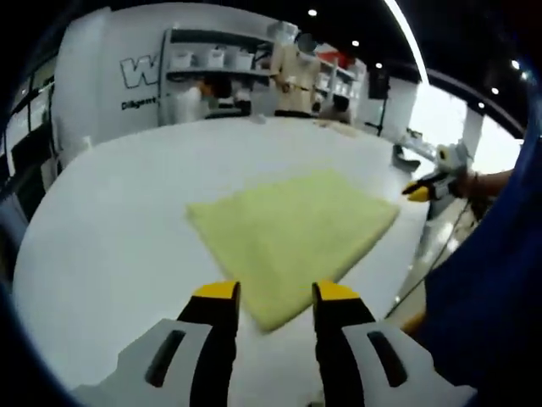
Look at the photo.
Question: Depth estimate for the surface at column 298, row 78, please. (in cm) Leave out the unit.
Answer: 133.0

Question: Which is further into the scene, the surface at column 301, row 90 or the surface at column 227, row 145?
Answer: surface at column 301, row 90

Question: Which is the more faraway one, the surface at column 160, row 270 or the surface at column 128, row 209?
Answer: surface at column 128, row 209

Question: I need the actual distance from the surface at column 227, row 145 to the surface at column 301, row 90, not the on-screen one. (in cm) Leave out the unit.
Answer: 121.2

Question: whether the surface at column 267, row 88 is farther from the viewer than the surface at column 278, row 49
Answer: Yes.

Question: dist the surface at column 298, row 78 to the surface at column 160, row 270? (in cm) Leave out the unit.
Answer: 170.4

Question: distance the surface at column 128, row 209 and the surface at column 278, row 49
(in cm) Leave out the unit.
Answer: 171.0

